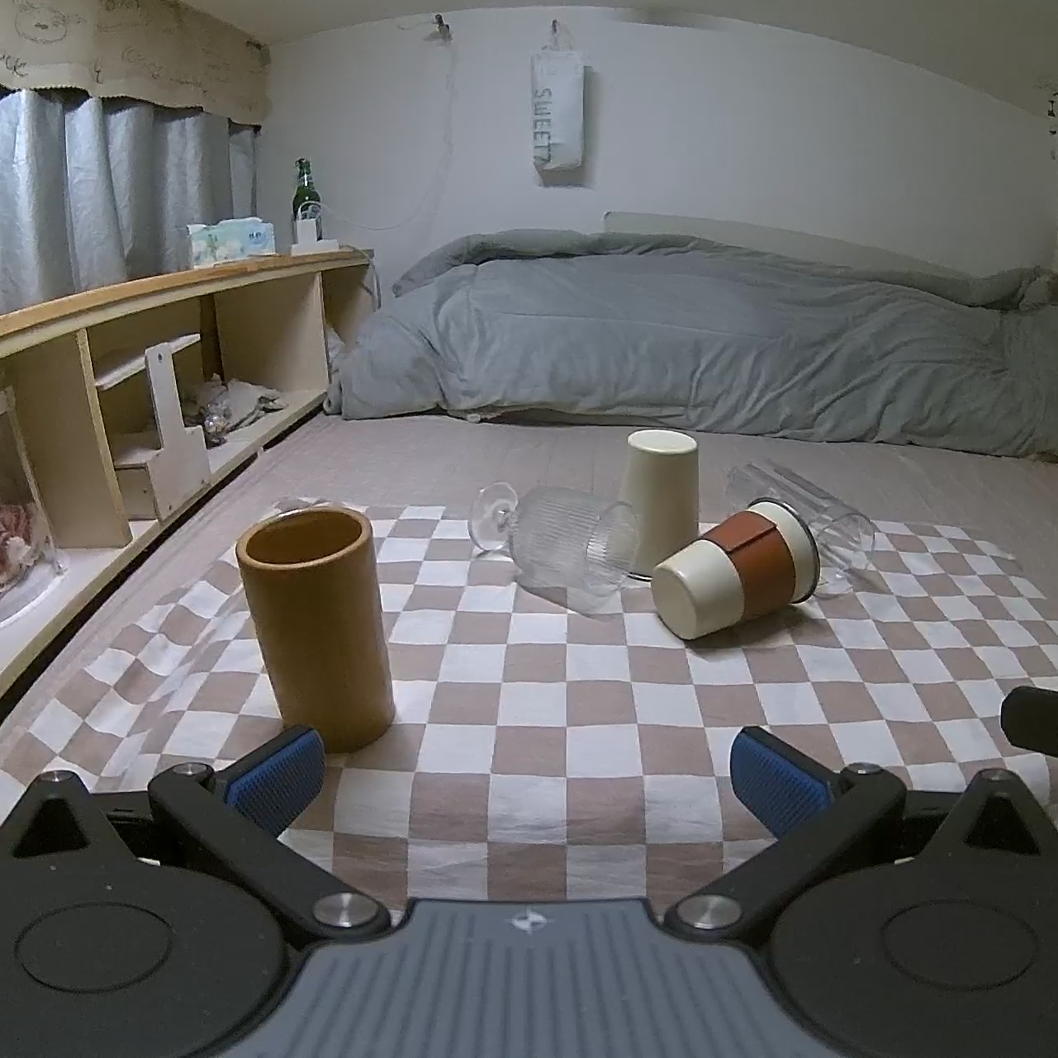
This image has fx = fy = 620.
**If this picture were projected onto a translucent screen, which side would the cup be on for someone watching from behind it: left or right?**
right

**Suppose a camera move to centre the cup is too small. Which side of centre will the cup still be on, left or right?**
left

